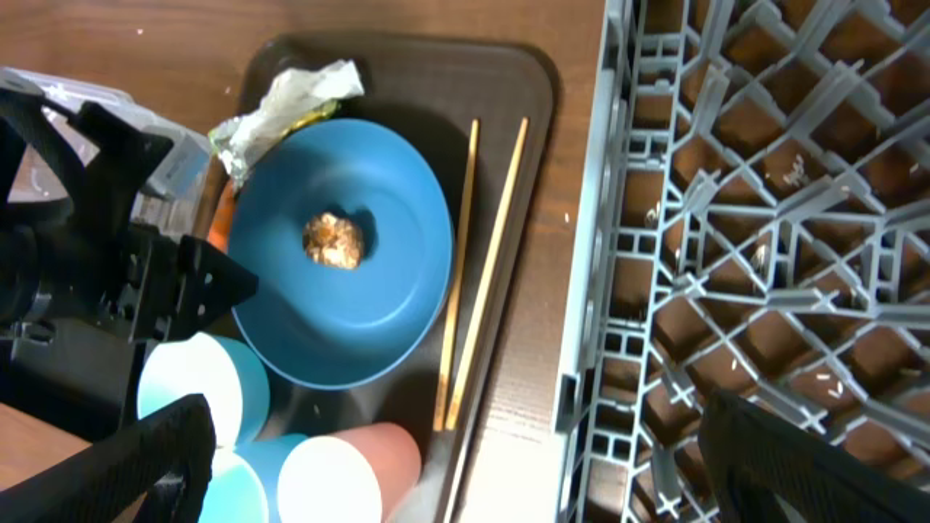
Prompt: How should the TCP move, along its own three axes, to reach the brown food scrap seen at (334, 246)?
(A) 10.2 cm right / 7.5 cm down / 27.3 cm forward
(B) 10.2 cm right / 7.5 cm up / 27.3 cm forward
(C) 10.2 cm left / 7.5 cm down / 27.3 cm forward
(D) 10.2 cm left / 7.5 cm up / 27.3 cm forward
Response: C

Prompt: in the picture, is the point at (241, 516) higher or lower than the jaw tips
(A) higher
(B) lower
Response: B

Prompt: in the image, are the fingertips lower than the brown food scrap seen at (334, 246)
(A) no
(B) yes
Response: B

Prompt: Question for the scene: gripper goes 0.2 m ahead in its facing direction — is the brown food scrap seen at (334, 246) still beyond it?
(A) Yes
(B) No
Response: A

